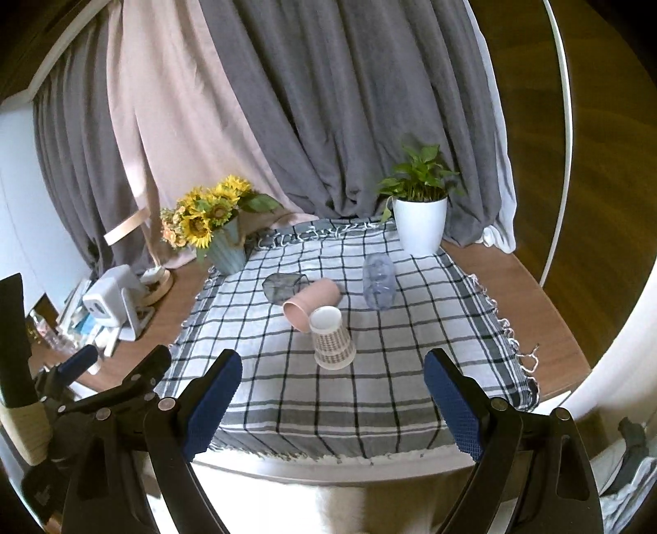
### Which one is deeper in the image, the sunflower vase located at column 226, row 247 or the white potted plant located at column 420, row 228?
sunflower vase

### Which one is deeper in the image, the patterned white paper cup located at column 331, row 339 or point column 302, row 265?
point column 302, row 265

### Which one is deeper in the image, point column 494, row 410 or point column 226, row 426?
point column 226, row 426

### Which one is deeper in the image, point column 405, row 80 or the checked cloth located at column 370, row 390?
point column 405, row 80

### Which one is deeper in the image, point column 453, row 261 or point column 338, row 460?
point column 453, row 261

